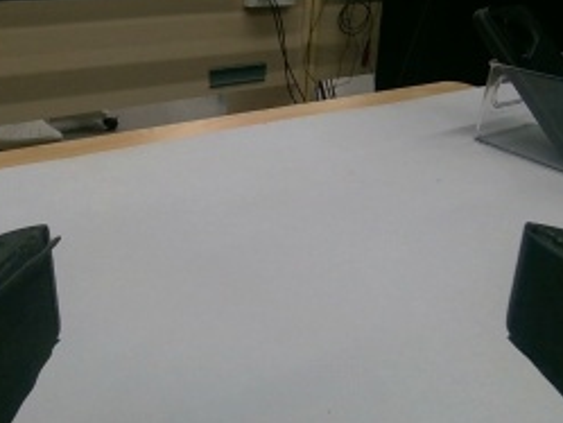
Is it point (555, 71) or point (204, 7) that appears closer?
point (555, 71)

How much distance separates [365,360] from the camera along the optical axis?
227 mm

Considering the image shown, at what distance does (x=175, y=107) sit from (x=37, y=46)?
0.464 metres

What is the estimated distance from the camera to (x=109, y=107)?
1457 millimetres

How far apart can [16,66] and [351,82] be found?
1180 mm

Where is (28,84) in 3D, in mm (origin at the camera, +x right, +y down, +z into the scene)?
(-704, -353, 1297)

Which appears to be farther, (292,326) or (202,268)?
(202,268)

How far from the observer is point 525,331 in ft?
0.320

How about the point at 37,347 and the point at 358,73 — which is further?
the point at 358,73

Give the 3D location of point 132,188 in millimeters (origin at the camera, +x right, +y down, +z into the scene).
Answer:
(-114, -17, 364)

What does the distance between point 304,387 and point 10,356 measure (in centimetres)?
15.7

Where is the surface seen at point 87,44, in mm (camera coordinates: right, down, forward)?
(-549, -472, 1335)

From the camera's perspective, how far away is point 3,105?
1.285 metres

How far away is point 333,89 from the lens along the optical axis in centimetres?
189.1

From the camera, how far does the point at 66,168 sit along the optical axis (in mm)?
390

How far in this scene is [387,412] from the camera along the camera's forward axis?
0.664 ft

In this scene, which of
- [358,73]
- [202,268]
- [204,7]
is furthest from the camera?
[358,73]

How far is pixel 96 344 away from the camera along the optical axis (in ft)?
0.729

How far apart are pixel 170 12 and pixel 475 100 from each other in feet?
3.566

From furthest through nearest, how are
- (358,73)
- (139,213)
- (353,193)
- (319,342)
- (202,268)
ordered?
1. (358,73)
2. (353,193)
3. (139,213)
4. (202,268)
5. (319,342)

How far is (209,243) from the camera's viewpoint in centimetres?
30.4

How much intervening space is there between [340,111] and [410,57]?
1133 mm

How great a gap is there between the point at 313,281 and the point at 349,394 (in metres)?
0.078
